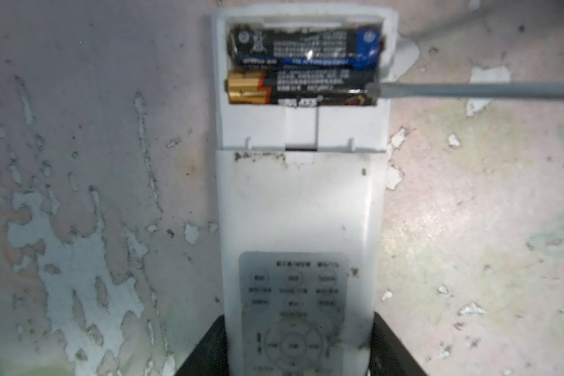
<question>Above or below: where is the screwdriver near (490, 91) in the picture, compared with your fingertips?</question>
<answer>above</answer>
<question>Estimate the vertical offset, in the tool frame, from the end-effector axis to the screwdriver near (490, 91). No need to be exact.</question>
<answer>up: 8 centimetres</answer>
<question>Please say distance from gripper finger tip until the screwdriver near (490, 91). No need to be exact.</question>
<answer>about 11 centimetres</answer>
